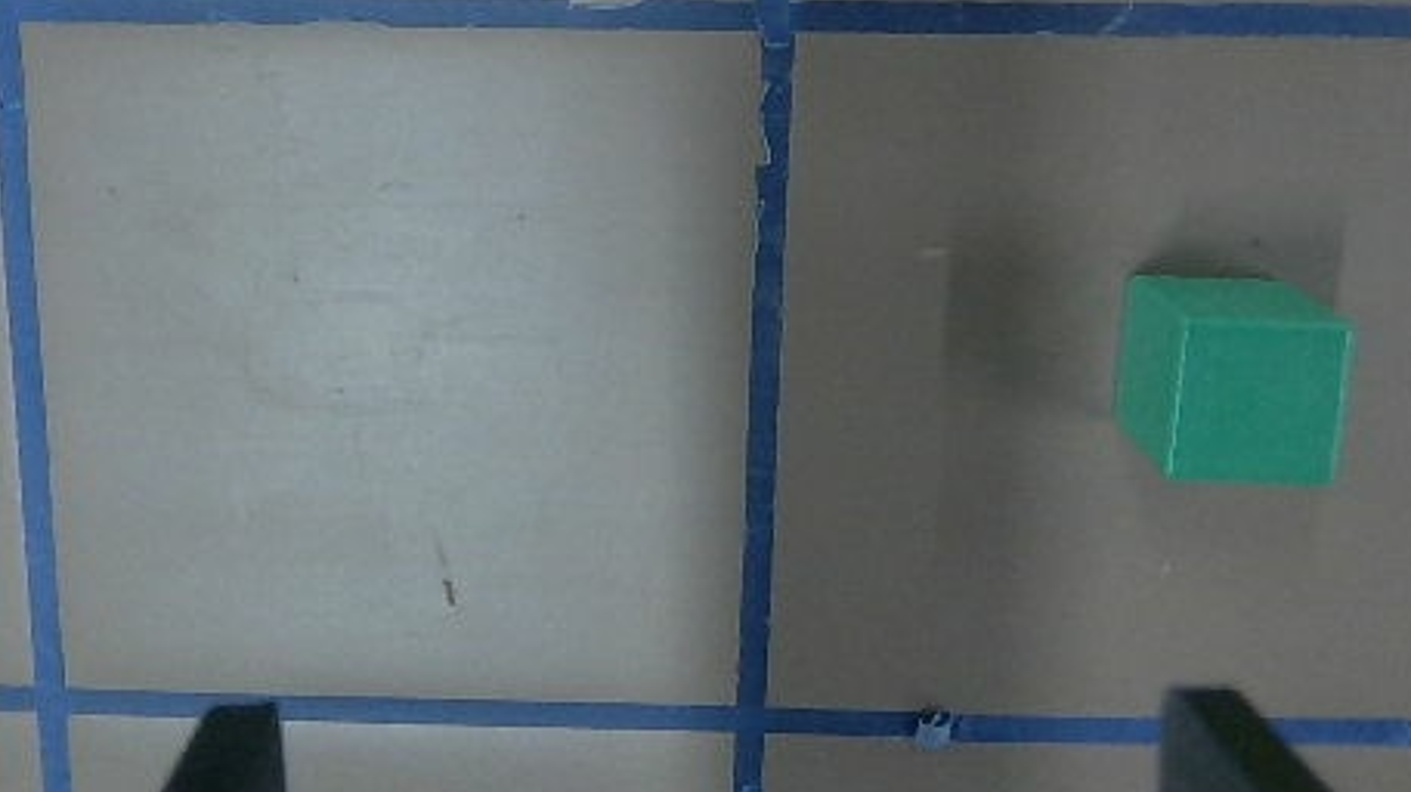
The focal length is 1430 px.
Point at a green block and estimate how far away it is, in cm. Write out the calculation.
Location: (1233, 363)
Opposite edges: (1121, 376), (1344, 384)
Size in the image = sqrt((1344 - 1121)**2 + (384 - 376)**2) = 223 px
Actual size ~ 6.2 cm
Distance = focal length * actual size / size in the image = 1430 * 6.2 / 223 = 39.8 cm
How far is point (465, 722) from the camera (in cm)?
49.4
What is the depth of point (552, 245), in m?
0.46
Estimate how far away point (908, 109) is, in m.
0.44
